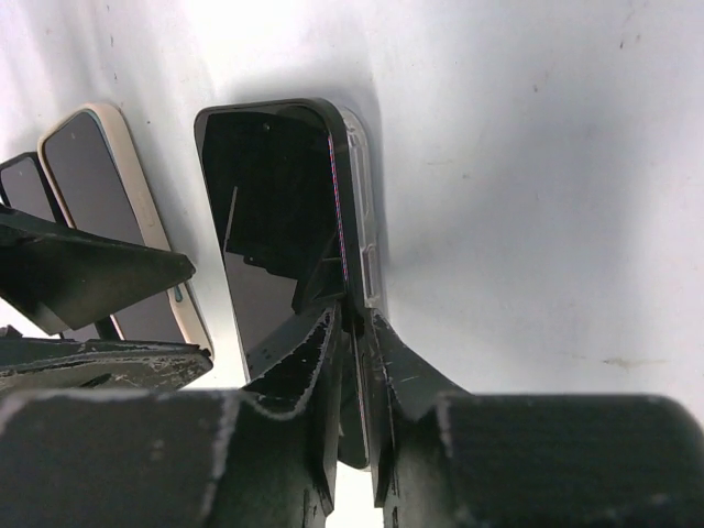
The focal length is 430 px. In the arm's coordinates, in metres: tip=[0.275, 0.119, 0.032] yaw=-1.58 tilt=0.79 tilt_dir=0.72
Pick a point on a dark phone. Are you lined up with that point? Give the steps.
Dark phone: pixel (77, 153)
Where the gripper would land if lowered vertically: (353, 315)
Error right in the picture ~ -0.174 m
Error up in the picture ~ 0.050 m
Picture right, in the arm's axes = (cos(yaw), sin(yaw)) = (cos(-1.58), sin(-1.58)) = (-0.009, -1.000)
Picture up, in the arm's axes = (-sin(yaw), cos(yaw)) = (1.000, -0.009)
Move = error right * picture right + error up * picture up = -0.174 * (-0.009, -1.000) + 0.050 * (1.000, -0.009) = (0.052, 0.174) m
New position = tip + move = (0.275, 0.119) + (0.052, 0.174) = (0.327, 0.293) m
Distance to move = sqrt(0.052**2 + 0.174**2) = 0.182 m
Lined up (within 0.02 m)? 0.182 >= 0.02, so no
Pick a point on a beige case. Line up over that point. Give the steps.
Beige case: pixel (113, 125)
Where the gripper would land if lowered vertically: (353, 315)
Error right in the picture ~ -0.144 m
Error up in the picture ~ 0.064 m
Picture right, in the arm's axes = (cos(yaw), sin(yaw)) = (cos(-1.58), sin(-1.58)) = (-0.009, -1.000)
Picture up, in the arm's axes = (-sin(yaw), cos(yaw)) = (1.000, -0.009)
Move = error right * picture right + error up * picture up = -0.144 * (-0.009, -1.000) + 0.064 * (1.000, -0.009) = (0.065, 0.143) m
New position = tip + move = (0.275, 0.119) + (0.065, 0.143) = (0.340, 0.262) m
Distance to move = sqrt(0.065**2 + 0.143**2) = 0.157 m
Lined up already (within 0.02 m)? 0.157 >= 0.02, so no
